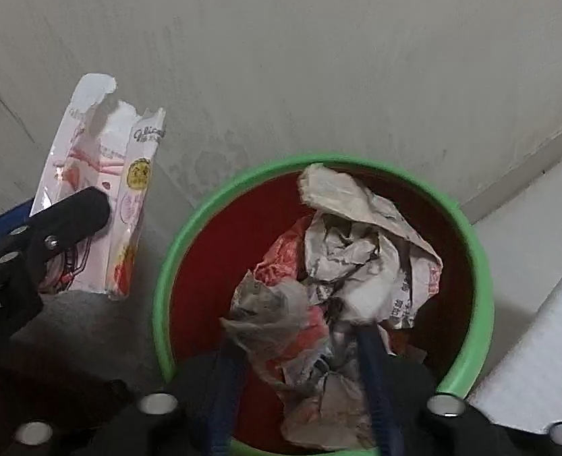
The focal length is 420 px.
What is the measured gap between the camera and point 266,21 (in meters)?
0.347

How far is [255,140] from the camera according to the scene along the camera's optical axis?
17.26 inches

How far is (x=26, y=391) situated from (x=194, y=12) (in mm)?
422

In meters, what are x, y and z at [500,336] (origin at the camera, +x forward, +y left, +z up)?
(0.644, -0.388, -0.195)

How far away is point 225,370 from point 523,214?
825 mm

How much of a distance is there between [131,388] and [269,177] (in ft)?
1.761

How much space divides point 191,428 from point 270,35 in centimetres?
35.8

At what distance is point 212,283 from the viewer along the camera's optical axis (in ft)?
1.202

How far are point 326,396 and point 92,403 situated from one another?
477 mm

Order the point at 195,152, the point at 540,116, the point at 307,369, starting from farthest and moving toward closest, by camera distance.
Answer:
the point at 540,116, the point at 195,152, the point at 307,369

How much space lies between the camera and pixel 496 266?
0.714 m

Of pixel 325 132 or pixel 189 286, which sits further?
pixel 325 132

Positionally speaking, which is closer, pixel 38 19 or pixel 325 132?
pixel 38 19

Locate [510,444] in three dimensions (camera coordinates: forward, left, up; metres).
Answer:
(0.067, -0.047, -0.045)

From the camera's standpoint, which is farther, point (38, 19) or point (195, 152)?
point (195, 152)

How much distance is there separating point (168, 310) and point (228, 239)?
87mm

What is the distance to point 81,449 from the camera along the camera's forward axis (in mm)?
69

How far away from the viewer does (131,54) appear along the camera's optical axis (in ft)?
1.040

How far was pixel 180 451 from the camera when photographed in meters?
0.070

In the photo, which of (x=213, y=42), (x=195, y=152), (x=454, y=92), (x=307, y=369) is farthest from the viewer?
(x=454, y=92)

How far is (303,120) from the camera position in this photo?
1.464ft

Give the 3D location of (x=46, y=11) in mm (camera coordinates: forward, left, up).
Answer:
(257, 187, 170)

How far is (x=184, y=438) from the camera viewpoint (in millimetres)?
74
